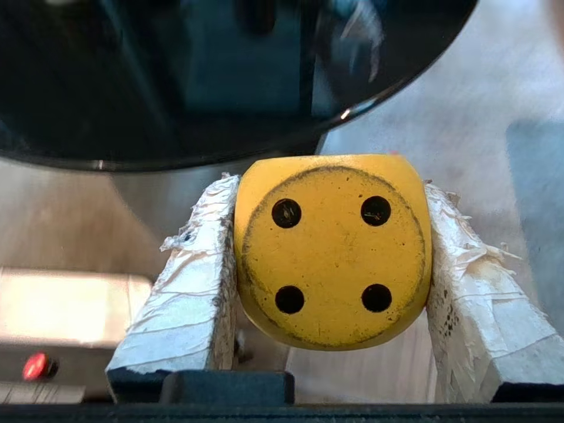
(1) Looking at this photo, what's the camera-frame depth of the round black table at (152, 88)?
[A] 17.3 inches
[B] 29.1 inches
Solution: [A] 17.3 inches
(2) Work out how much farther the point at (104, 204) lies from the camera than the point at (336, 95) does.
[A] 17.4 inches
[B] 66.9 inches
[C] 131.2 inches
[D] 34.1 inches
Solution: [A] 17.4 inches
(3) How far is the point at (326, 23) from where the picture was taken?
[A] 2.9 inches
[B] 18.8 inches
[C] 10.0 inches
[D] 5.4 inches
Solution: [B] 18.8 inches
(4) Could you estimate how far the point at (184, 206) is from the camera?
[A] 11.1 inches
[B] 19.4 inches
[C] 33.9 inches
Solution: [C] 33.9 inches
